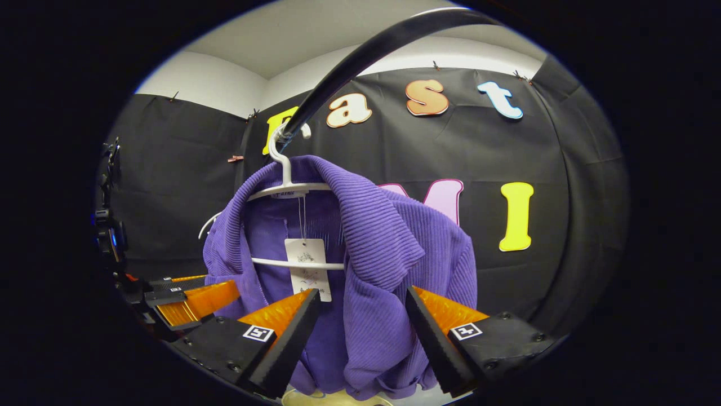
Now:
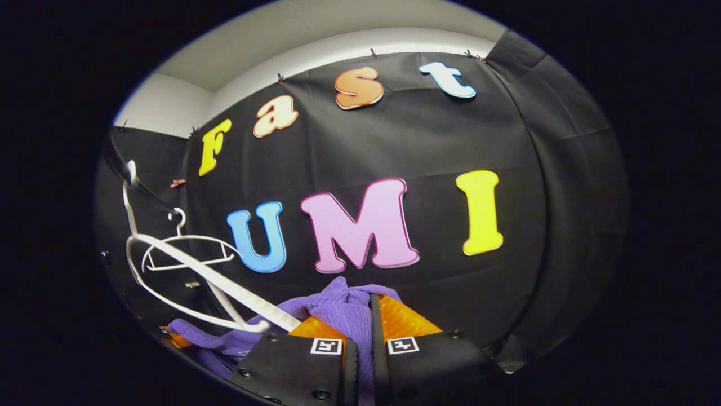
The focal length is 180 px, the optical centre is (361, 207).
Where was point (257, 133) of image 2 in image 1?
[330, 123]
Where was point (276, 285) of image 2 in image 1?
hidden
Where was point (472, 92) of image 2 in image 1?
[520, 114]
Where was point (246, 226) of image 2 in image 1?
hidden
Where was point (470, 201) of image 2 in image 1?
[510, 206]
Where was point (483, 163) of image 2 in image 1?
[523, 176]
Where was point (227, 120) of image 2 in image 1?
[296, 108]
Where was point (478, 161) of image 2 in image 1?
[520, 174]
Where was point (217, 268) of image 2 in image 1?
hidden
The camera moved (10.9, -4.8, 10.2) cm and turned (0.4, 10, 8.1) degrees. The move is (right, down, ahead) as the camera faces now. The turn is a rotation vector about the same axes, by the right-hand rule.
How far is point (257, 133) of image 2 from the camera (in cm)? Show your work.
Same point in image 1: (330, 123)
Lens distortion: too large to triangulate
Depth by eye ~ 62.1 cm
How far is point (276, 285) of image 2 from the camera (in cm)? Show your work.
Same point in image 1: hidden, so can't triangulate
Depth by eye ~ 58.1 cm
